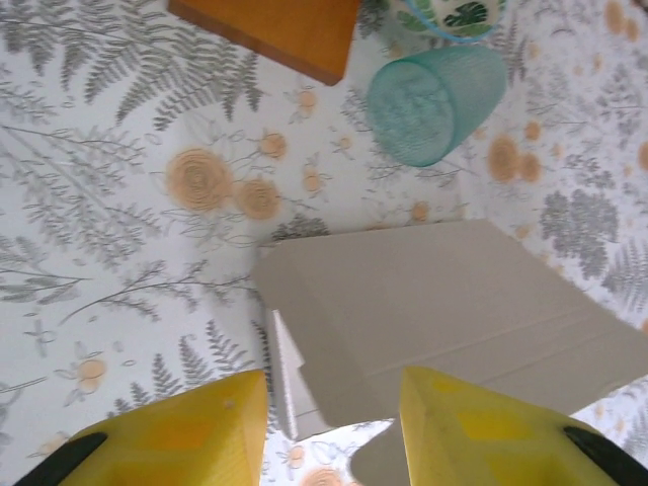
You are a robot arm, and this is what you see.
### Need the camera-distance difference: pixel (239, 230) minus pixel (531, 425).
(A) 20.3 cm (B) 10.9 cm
A

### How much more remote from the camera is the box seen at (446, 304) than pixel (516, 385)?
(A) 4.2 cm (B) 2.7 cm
A

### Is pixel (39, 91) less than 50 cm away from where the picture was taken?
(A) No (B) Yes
B

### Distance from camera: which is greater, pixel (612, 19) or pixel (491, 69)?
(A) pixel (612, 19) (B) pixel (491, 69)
A

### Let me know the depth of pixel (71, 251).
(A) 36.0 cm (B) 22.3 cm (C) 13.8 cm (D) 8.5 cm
B

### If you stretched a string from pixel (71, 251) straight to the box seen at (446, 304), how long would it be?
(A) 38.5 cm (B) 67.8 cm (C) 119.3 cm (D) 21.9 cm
D

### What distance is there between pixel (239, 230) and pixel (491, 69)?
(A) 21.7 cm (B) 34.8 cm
A

